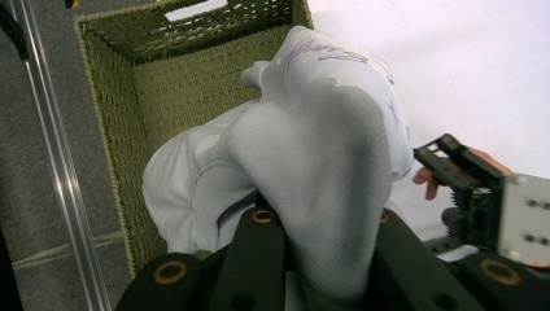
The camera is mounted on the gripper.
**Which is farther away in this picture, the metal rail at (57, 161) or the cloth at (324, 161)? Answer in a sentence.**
It would be the metal rail.

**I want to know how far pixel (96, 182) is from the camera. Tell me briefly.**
Approximately 110.1 centimeters.

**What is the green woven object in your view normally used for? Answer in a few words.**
Holding or storing items

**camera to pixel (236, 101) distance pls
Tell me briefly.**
About 41.0 centimeters.

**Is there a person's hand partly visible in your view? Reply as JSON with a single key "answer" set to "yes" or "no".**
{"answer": "yes"}

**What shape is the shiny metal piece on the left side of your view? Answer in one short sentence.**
It is long, straight and narrow.

